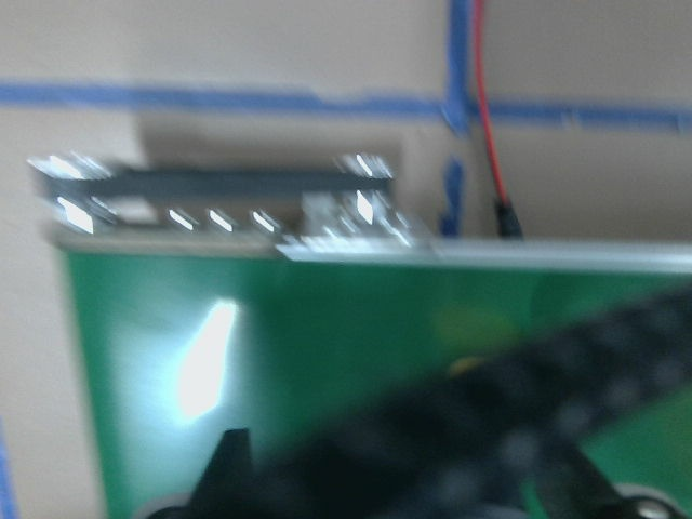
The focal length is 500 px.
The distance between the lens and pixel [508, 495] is 4.6 inches.
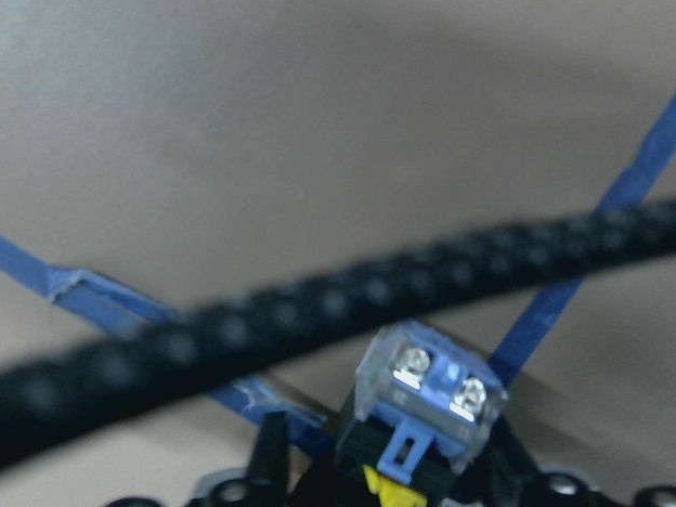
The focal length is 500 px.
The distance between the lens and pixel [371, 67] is 5.7 inches.
